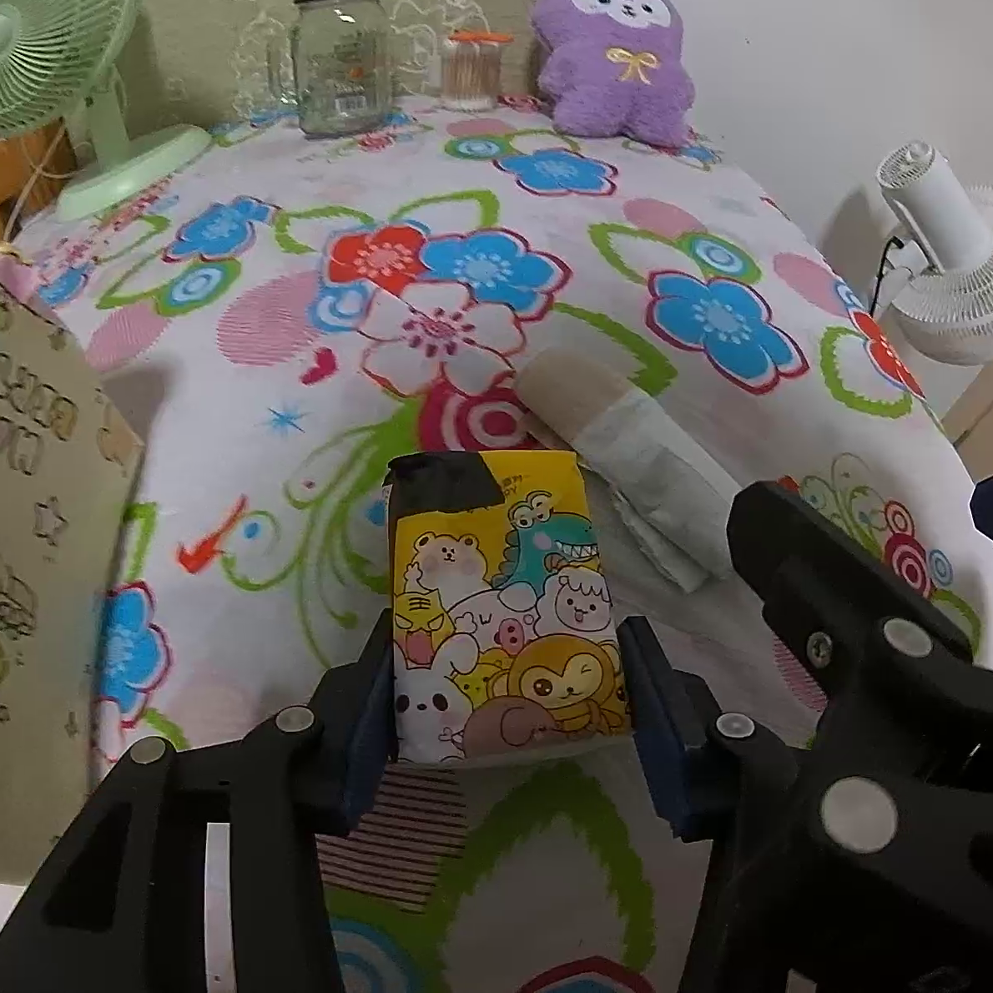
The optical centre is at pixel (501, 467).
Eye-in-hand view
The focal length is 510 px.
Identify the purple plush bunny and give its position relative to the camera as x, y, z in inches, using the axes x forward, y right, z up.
(12.1, 3.3, 13.2)

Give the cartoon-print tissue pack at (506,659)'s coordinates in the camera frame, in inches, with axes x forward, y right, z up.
(3.9, 0.0, -1.3)

